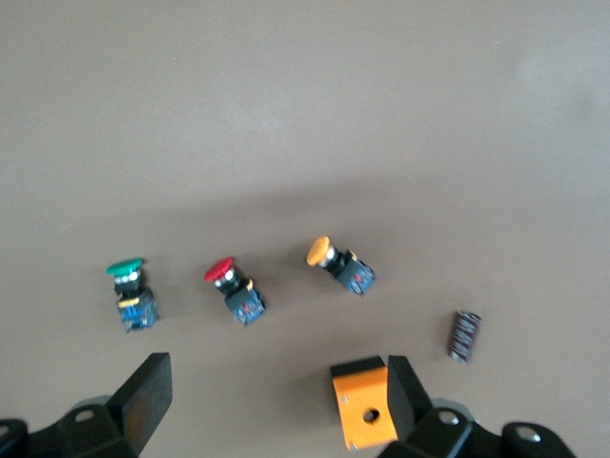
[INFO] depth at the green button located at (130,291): 16.5 inches.
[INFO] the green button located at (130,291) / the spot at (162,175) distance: 5.4 inches.
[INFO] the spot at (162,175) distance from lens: 16.6 inches.
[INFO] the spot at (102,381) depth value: 18.3 inches.
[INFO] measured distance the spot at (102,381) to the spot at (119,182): 10.0 inches.
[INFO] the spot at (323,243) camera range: 17.1 inches.
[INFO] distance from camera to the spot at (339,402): 17.1 inches.
